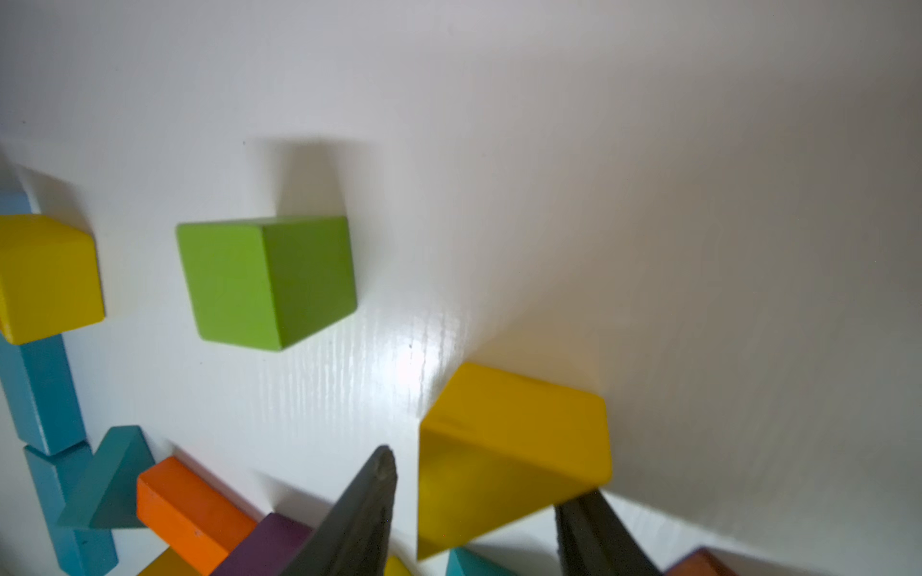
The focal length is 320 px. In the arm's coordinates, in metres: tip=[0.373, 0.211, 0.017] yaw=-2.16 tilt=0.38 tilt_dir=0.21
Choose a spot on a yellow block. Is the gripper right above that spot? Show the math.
Yellow block: pixel (514, 435)
Spot straight below the gripper: (468, 466)
Offset right in the picture ≈ 0.014 m
Offset up in the picture ≈ 0.022 m
Picture right, in the arm's axes = (cos(yaw), sin(yaw)) = (cos(-2.16), sin(-2.16)) = (-0.556, -0.831)
Picture up, in the arm's axes = (-sin(yaw), cos(yaw)) = (0.831, -0.556)
Move = offset right * picture right + offset up * picture up = 0.014 * (-0.556, -0.831) + 0.022 * (0.831, -0.556) = (0.010, -0.024) m
Goal = tip + move = (0.373, 0.211) + (0.010, -0.024) = (0.383, 0.187) m
Length of the move = sqrt(0.010^2 + (-0.024)^2) = 0.026 m
Lined up (within 0.02 m)? 0.026 >= 0.02, so no
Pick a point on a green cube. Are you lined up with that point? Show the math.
Green cube: pixel (270, 279)
Spot straight below the gripper: (468, 466)
Offset right in the picture ≈ -0.049 m
Offset up in the picture ≈ 0.053 m
Picture right, in the arm's axes = (cos(yaw), sin(yaw)) = (cos(-2.16), sin(-2.16)) = (-0.556, -0.831)
Picture up, in the arm's axes = (-sin(yaw), cos(yaw)) = (0.831, -0.556)
Move = offset right * picture right + offset up * picture up = -0.049 * (-0.556, -0.831) + 0.053 * (0.831, -0.556) = (0.071, 0.011) m
Goal = tip + move = (0.373, 0.211) + (0.071, 0.011) = (0.444, 0.222) m
Length of the move = sqrt(0.071^2 + 0.011^2) = 0.072 m
Lined up (within 0.02 m)? 0.072 >= 0.02, so no
